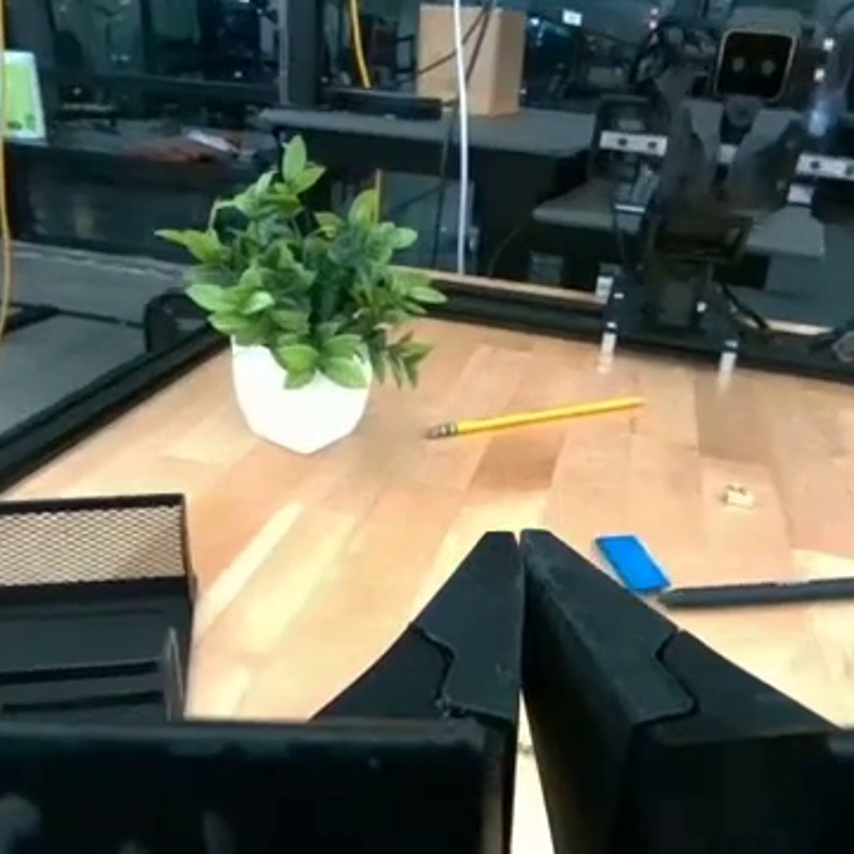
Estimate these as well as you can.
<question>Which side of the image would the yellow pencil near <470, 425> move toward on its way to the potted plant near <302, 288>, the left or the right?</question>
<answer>left</answer>
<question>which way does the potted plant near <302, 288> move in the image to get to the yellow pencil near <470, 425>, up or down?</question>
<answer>down</answer>
